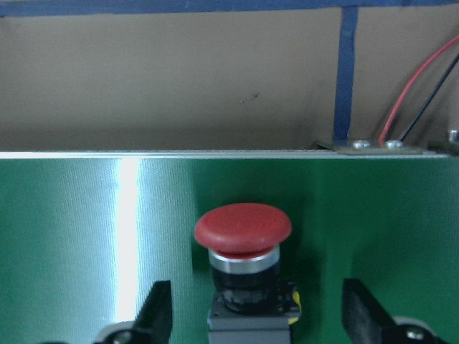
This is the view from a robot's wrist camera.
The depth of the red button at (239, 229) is 0.14 meters.
